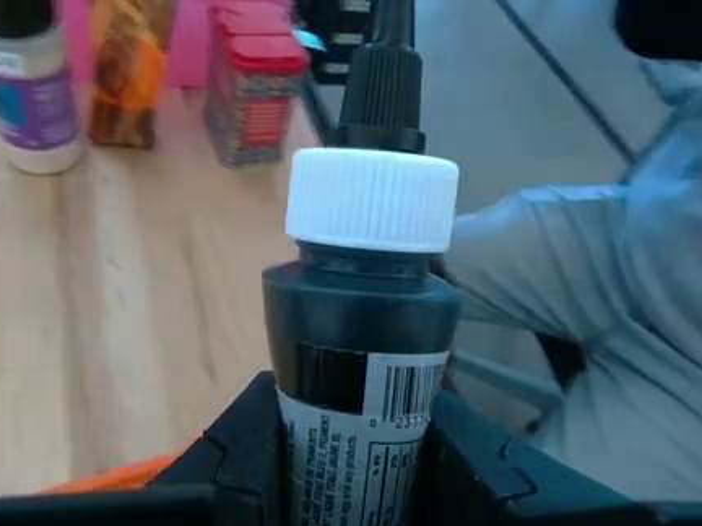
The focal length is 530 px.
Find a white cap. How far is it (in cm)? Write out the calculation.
Location: (372, 197)
Endpoints: (290, 191), (454, 208)
Size in pixels = sqrt((454 - 290)^2 + (208 - 191)^2) = 165 px
Physical size ≈ 2.5 cm
Distance = focal length * physical size / size in pixels = 530 * 2.5 / 165 = 8.0 cm
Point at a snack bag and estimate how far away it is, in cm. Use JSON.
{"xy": [119, 112], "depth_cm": 32.2}
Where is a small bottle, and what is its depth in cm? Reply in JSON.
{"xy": [15, 26], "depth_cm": 25.0}
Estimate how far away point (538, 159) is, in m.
1.78
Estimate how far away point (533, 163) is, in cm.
176.4
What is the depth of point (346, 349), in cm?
7.5
